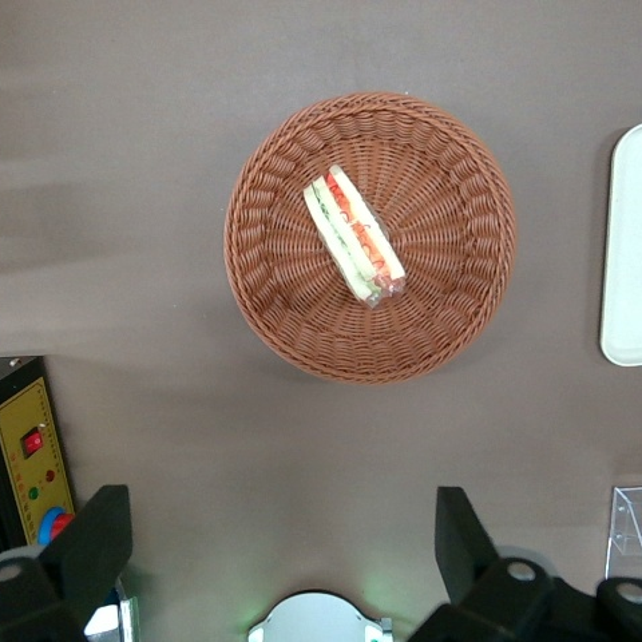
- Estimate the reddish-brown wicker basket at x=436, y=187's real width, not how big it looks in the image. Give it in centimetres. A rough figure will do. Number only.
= 29
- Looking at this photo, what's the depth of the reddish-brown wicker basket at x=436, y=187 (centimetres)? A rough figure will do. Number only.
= 54
